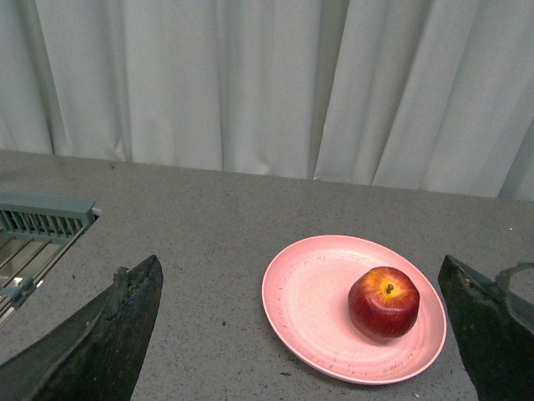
Operator: Judging by the image, how wide do you think the apple is? I need it in inches.
Robot: 3.2
Operator: In this image, which is closer: the plate or the grey-green slatted rack?
Robot: plate
Operator: At what distance from the camera does the apple appear? I need it in inches.
Robot: 14.2
